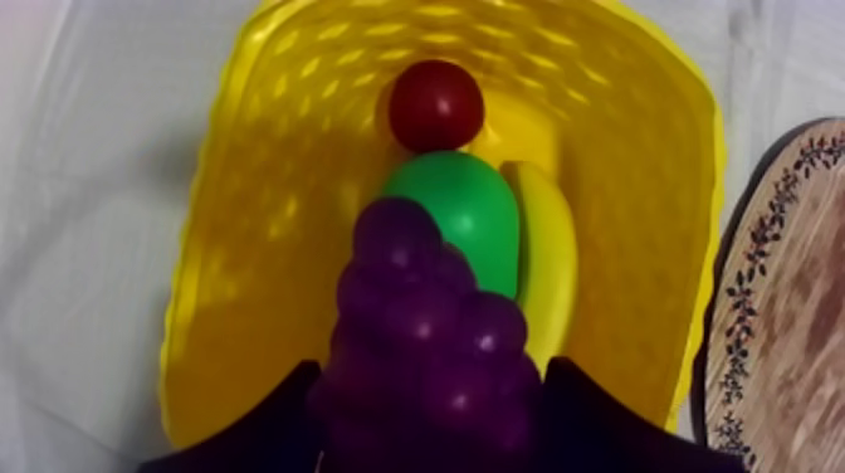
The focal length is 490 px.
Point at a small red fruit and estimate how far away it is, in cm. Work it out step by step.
Location: (435, 98)
Opposite edges: (389, 106), (483, 106)
Span in the image = 483 − 389 = 94 px
Physical span ≈ 4.9 cm
Depth = focal length × physical span / span in the image = 490 × 4.9 / 94 = 25.5 cm
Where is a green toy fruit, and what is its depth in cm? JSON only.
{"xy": [447, 179], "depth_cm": 21.7}
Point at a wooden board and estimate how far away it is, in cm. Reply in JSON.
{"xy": [770, 399], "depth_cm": 25.8}
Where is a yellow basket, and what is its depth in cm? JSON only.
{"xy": [301, 156], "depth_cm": 24.4}
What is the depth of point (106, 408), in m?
0.295
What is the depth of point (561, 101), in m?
0.243
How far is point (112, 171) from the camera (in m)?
0.299
